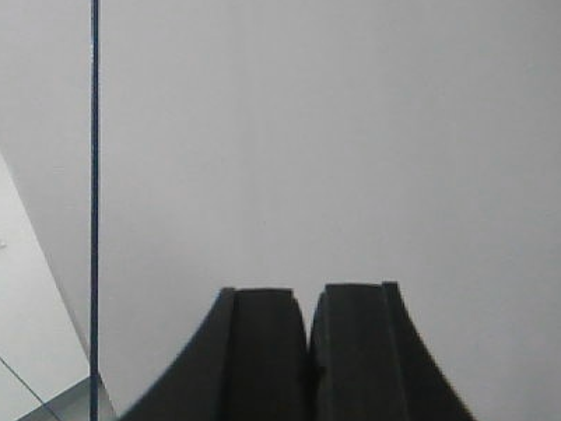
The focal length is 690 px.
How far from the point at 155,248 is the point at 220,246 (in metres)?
0.087

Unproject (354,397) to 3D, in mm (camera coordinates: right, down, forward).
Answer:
(9, 22, 84)

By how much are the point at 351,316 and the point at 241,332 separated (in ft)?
0.051

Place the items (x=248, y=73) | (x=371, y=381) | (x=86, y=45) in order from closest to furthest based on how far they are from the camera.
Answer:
(x=371, y=381) < (x=248, y=73) < (x=86, y=45)

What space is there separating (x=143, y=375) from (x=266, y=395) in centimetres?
61.9

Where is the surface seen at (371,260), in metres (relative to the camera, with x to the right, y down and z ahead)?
(0.061, 0.034, 0.464)

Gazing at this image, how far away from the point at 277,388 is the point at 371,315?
0.018 metres

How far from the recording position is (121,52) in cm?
62.3

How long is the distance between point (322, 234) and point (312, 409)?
0.399 m

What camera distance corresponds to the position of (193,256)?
589mm

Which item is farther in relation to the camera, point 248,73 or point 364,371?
point 248,73

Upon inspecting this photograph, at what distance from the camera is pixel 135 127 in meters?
0.602

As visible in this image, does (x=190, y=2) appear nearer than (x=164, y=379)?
No

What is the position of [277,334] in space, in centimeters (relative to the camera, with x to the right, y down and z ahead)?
(0.0, 1.7, 9.8)

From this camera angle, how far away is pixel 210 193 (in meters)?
0.556

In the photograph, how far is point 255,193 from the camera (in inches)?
20.33

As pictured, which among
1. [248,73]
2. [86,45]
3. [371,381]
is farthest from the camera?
[86,45]

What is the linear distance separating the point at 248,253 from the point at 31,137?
0.958 ft

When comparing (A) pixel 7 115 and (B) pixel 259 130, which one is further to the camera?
(A) pixel 7 115

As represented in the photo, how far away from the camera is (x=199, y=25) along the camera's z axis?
528mm

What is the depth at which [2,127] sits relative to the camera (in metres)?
0.740

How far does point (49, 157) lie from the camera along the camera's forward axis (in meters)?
0.692

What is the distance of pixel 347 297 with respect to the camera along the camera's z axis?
0.103 metres
